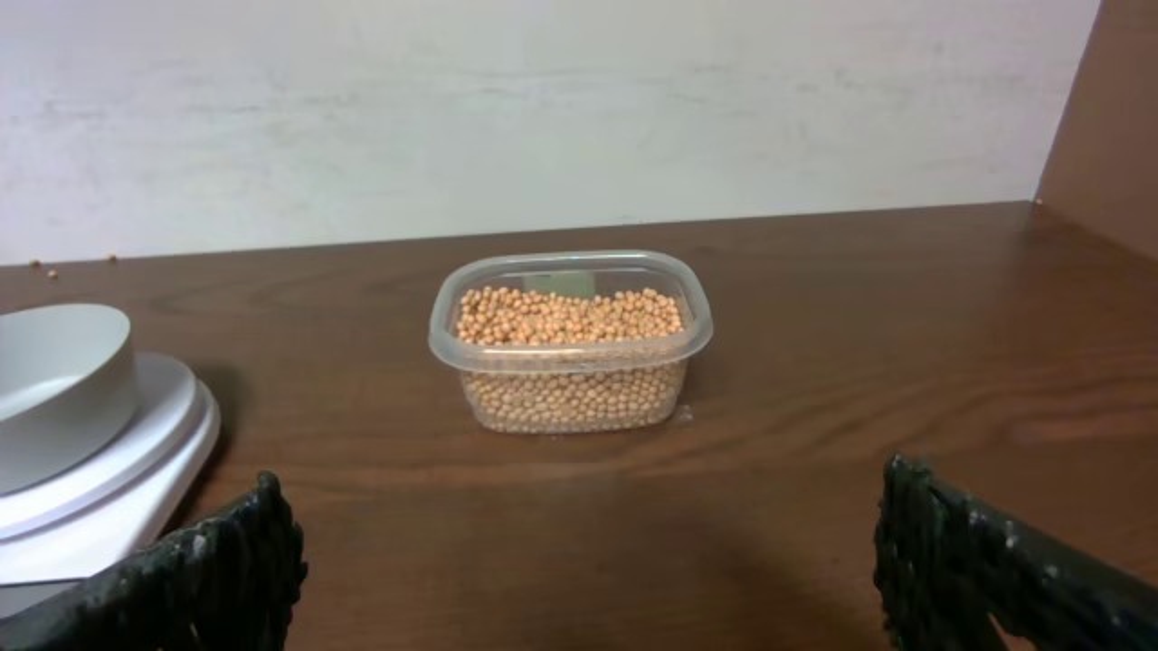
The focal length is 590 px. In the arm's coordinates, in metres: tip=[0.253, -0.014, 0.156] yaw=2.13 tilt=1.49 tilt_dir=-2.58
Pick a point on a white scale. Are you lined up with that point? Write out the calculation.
White scale: at (82, 518)
Going straight down, the gripper lands: below the image
Gap right in the image ≈ -0.242 m
Gap up in the image ≈ 0.129 m
Image right, in the arm's axes = (cos(yaw), sin(yaw)) = (cos(2.13), sin(2.13)) = (-0.531, 0.848)
Image up, in the arm's axes = (-sin(yaw), cos(yaw)) = (-0.848, -0.531)
Move = gap right · image right + gap up · image up = -0.242 · (-0.531, 0.848) + 0.129 · (-0.848, -0.531) = (0.019, -0.274) m
Target = tip + move = (0.253, -0.014) + (0.019, -0.274) = (0.272, -0.288) m
Length of the move = √(0.019² + (-0.274)²) = 0.275 m
Lined up (within 0.02 m)? 0.275 ≥ 0.02, so no
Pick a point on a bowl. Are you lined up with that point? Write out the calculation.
Bowl: at (66, 349)
Going straight down, the gripper lands: below the image
Gap right in the image ≈ -0.300 m
Gap up in the image ≈ 0.217 m
Image right, in the arm's axes = (cos(yaw), sin(yaw)) = (cos(2.13), sin(2.13)) = (-0.531, 0.848)
Image up, in the arm's axes = (-sin(yaw), cos(yaw)) = (-0.848, -0.531)
Move = gap right · image right + gap up · image up = -0.300 · (-0.531, 0.848) + 0.217 · (-0.848, -0.531) = (-0.025, -0.370) m
Target = tip + move = (0.253, -0.014) + (-0.025, -0.370) = (0.228, -0.384) m
Length of the move = √((-0.025)² + (-0.370)²) = 0.371 m
Lined up (within 0.02 m)? 0.371 ≥ 0.02, so no
